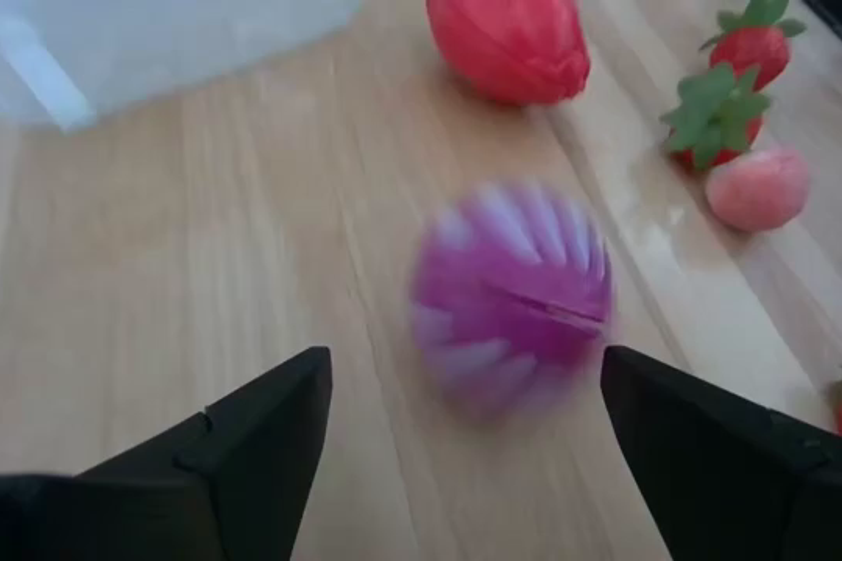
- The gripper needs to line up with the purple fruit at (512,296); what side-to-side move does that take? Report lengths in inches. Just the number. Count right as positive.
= +0.4
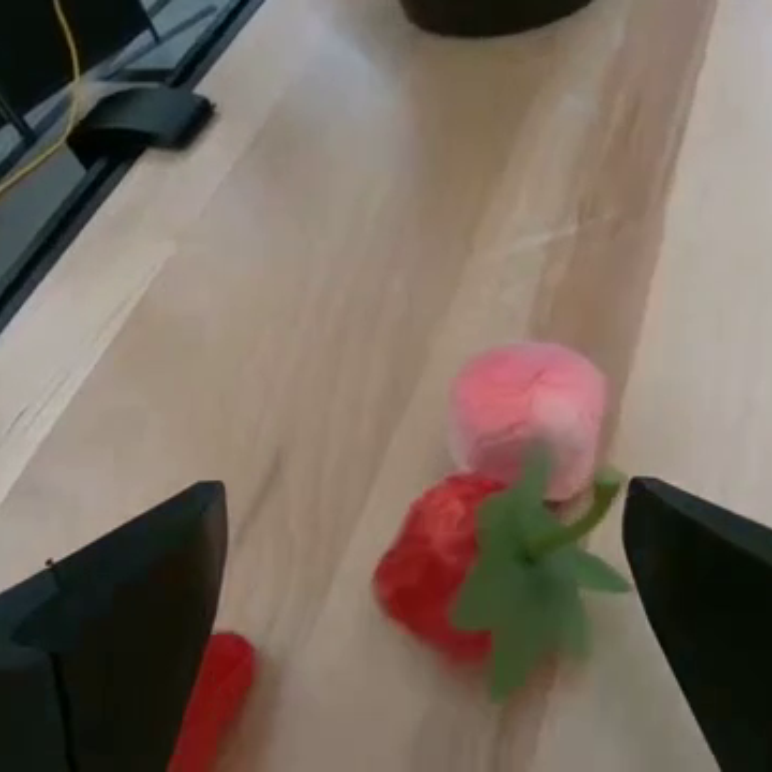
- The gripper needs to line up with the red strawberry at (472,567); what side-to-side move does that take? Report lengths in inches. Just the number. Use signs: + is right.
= +0.3
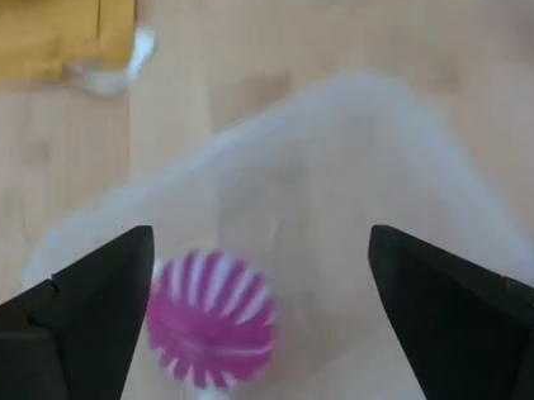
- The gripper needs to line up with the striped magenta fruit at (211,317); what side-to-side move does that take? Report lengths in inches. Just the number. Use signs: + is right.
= -0.7
